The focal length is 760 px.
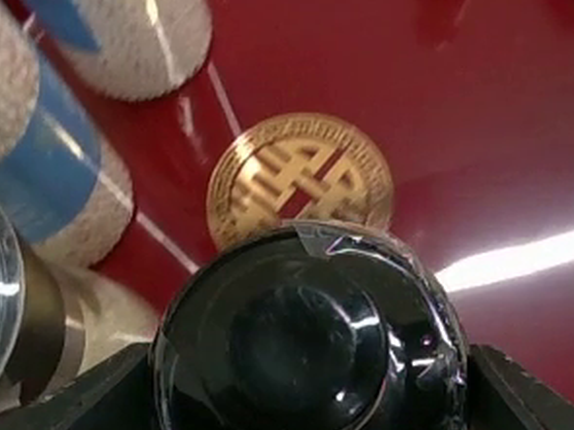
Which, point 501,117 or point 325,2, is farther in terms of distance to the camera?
point 325,2

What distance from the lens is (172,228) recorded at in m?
0.290

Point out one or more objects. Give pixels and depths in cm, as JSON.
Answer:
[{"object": "red plate", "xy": [545, 74], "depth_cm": 29.7}, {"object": "black-topped pale shaker", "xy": [308, 382], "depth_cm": 12.1}]

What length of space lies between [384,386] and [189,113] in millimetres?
203

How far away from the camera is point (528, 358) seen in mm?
262

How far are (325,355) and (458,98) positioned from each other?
0.650 feet

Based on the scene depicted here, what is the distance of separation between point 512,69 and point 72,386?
23.3 centimetres

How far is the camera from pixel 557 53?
0.981ft

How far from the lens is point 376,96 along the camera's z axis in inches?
11.84

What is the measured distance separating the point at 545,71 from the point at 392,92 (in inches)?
2.40

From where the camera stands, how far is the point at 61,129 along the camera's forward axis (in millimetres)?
226

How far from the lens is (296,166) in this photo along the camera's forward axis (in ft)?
0.965

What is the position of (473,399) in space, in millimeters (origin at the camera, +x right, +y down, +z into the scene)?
(34, 33, 133)

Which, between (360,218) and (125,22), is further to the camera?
(360,218)

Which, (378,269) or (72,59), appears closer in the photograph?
(378,269)

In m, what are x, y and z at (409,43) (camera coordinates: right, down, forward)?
(0.049, -0.068, 0.307)

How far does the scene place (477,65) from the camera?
0.301 metres

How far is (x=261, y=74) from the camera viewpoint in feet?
1.011
